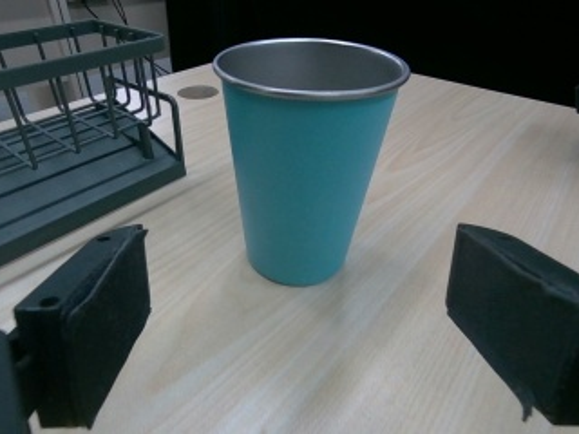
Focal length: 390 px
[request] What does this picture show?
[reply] A teal cup with a silver rim stands on a light wooden table between two dark gripper fingers, with a dark green wire rack off to the left.
[request] The basket at pixel (11, 143) — depth, in cm? Spell it out.
[reply] Twenty-six centimetres
[request] Give me the depth of the point at (248, 71). (Unit: cm) Spell it out.
[reply] Twenty centimetres
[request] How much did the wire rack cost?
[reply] The photo can't tell.
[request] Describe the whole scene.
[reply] A teal tapered cup with a metallic rim and grey interior stands upright on a pale wood-grain table. To its left is part of a dark green wire rack with a tray-like base. Two black gripper fingers reach in from the lower left and right, and the background at the top is mostly dark.
[request] Need depth of the cup at pixel (306, 154) from the camera. (Unit: cm) Spell it out.
[reply] Sixteen centimetres
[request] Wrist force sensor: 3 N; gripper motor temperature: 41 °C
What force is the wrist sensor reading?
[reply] The wrist force sensor reads 3 N.
